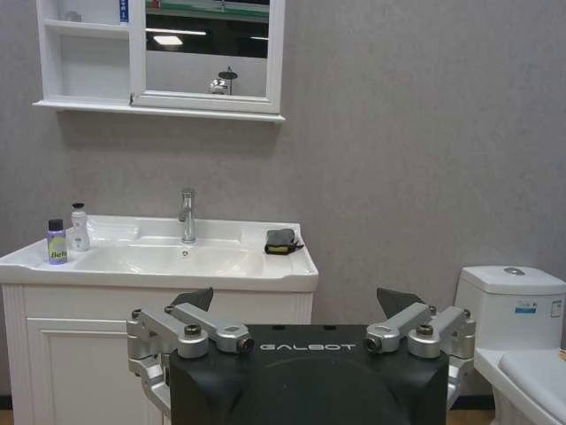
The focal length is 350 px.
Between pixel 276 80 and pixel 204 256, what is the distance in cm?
62.9

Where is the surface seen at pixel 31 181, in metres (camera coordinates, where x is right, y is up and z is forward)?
(-0.887, 0.119, 1.229)

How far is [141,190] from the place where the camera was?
125.6 centimetres

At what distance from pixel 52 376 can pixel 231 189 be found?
766 millimetres

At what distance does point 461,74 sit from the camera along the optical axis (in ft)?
4.043

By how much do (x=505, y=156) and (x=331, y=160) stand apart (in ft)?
2.200

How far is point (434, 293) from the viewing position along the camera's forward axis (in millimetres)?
1393

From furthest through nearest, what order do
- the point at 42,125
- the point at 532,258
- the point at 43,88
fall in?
the point at 532,258, the point at 42,125, the point at 43,88

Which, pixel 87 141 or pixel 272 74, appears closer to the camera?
pixel 272 74

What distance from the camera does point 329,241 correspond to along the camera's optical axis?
1333 mm

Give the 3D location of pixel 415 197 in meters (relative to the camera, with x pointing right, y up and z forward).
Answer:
(0.524, 0.066, 1.313)

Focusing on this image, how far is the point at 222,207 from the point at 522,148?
115.8cm

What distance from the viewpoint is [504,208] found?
4.383ft

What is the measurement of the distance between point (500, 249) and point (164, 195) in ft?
4.360

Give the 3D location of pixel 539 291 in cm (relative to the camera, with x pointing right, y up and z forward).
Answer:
(93.0, -27.3, 121.2)

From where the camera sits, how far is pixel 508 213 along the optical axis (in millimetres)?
1340

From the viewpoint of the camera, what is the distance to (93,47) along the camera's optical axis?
3.793ft

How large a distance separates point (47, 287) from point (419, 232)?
1230 millimetres

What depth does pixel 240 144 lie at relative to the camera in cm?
124.2

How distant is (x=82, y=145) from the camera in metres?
1.212

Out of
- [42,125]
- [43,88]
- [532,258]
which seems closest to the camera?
[43,88]

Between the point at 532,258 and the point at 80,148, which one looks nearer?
the point at 80,148
